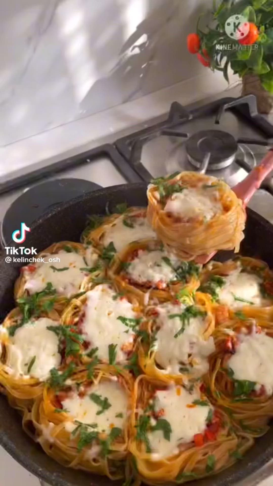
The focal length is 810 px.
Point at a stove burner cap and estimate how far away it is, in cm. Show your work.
Pixel: (212, 146)
Edge pixels: (185, 147), (236, 150)
Apparent size = sqrt((236 - 185)^2 + (150 - 147)^2) = 51 px
True size ≈ 7.3 cm
Distance = focal length * true size / apparent size = 810 * 7.3 / 51 = 115.9 cm
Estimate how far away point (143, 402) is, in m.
0.90
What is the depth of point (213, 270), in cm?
101.5
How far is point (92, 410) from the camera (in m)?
0.89
